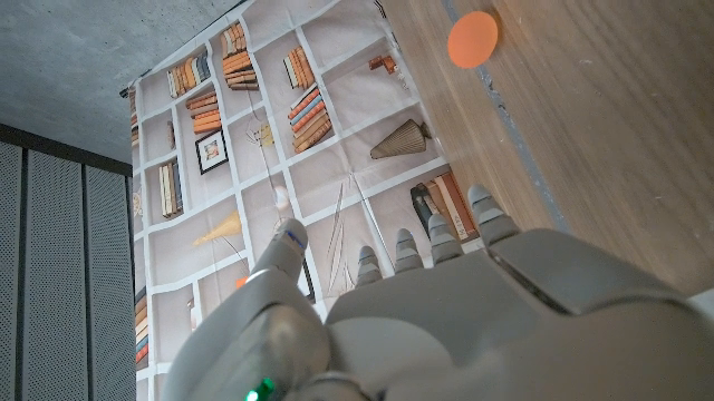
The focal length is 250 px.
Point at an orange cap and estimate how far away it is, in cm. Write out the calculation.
Pixel: (474, 31)
Opposite edges: (451, 32), (495, 47)
Size in pixels = √((495 − 451)² + (47 − 32)²) = 46 px
Physical size ≈ 4.1 cm
Distance = focal length × physical size ÷ size in pixels = 250 × 4.1 ÷ 46 = 22.3 cm
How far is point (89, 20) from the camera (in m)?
0.791
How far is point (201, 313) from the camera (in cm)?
56.4
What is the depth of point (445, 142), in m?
0.484
